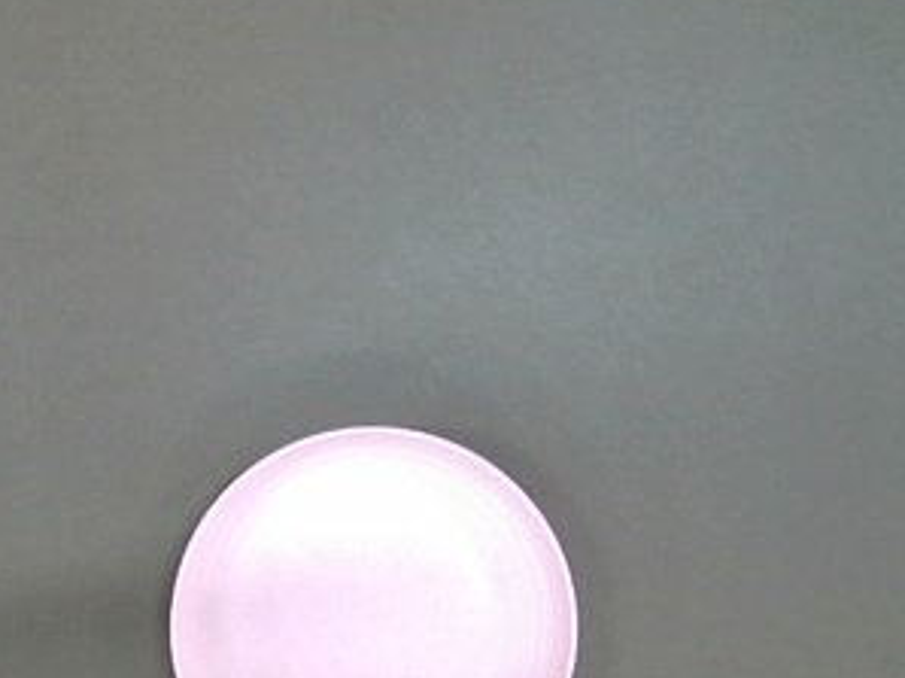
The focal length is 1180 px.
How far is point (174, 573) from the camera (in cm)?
59.4
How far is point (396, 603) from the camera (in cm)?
58.5
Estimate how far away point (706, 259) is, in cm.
57.7
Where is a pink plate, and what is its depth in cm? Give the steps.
Position in the image: (375, 588)
Endpoints: (171, 629), (575, 629)
Size in pixels = 575 - 171 = 404 px
Physical size: about 19.6 cm
Depth = focal length * physical size / size in pixels = 1180 * 19.6 / 404 = 57.2 cm
